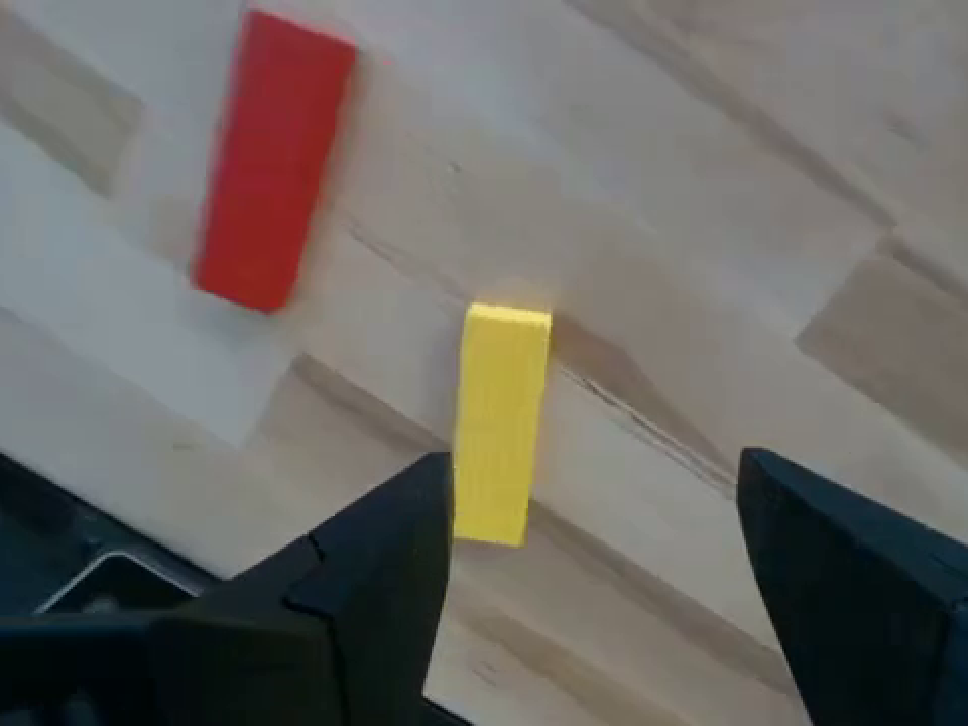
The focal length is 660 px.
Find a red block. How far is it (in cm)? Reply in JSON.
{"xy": [293, 67], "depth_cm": 16.6}
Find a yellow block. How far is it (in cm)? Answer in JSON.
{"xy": [509, 333], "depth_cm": 18.6}
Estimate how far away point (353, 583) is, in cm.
6.5
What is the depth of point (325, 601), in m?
0.061
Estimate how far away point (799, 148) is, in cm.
17.8
